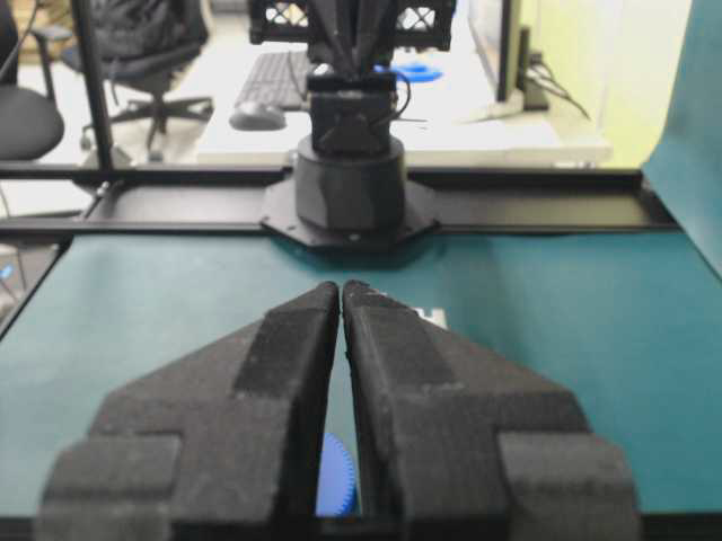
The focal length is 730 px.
Give me the difference in range between the surface at [272, 77] and the surface at [272, 112], the first being farther. (in metres) Number only. -> 0.208
Not the pixel distance, the real one: how far is the surface at [584, 144] from the surface at [661, 476] (metres)? Number only. -> 0.721
the surface at [584, 144] further from lens than the surface at [271, 370]
Write 1 for yes and 0 for no. -> 1
Checking: how far is the surface at [221, 55] from my camera right now (metres)? Number only. -> 3.998
How far is the surface at [661, 476] from where the picture was taken (metres)? Number only. -> 0.506
What's the distance from my viewpoint to the surface at [498, 328] (metres)? Number only. -> 0.642
What distance is there between the surface at [498, 328] and the surface at [271, 370] (metres)? Number only. -> 0.580
